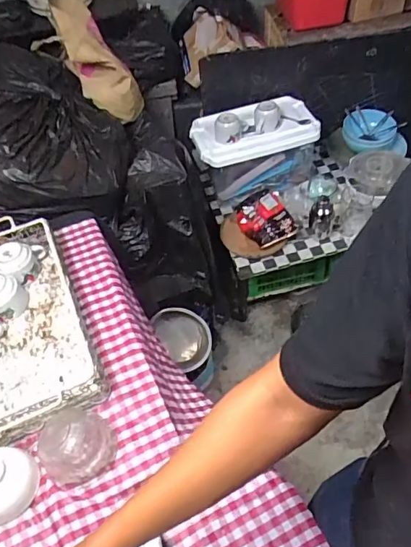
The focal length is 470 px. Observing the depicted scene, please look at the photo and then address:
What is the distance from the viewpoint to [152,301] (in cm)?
149.9

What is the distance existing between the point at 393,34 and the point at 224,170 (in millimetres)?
717

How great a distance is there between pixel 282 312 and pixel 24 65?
1.178m

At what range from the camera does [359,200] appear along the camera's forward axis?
4.772 feet

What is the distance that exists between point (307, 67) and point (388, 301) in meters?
1.524

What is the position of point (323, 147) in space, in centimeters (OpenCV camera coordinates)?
(45.2, -48.4, 181.2)

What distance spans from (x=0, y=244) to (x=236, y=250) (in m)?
0.707

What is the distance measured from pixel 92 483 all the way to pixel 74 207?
60.6 cm

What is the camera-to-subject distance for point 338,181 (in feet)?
5.399

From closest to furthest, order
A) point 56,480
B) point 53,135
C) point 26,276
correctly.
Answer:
1. point 56,480
2. point 26,276
3. point 53,135

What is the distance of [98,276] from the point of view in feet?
3.238

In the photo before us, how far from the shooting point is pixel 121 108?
1.270 metres

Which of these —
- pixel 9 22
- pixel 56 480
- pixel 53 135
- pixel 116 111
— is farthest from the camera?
pixel 9 22

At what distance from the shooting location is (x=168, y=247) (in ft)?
4.201

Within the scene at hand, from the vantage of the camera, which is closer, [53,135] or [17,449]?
[17,449]

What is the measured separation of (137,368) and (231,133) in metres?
0.924

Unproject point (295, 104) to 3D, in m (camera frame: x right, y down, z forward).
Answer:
(0.309, -0.580, 1.618)

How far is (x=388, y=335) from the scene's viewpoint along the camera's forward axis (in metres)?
0.306

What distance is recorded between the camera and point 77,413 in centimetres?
74.8

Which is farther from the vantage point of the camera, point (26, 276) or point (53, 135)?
point (53, 135)

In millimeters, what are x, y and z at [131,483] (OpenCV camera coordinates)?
(-114, 322, 727)

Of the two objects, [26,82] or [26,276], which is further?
[26,82]

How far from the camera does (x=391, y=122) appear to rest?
1.722m
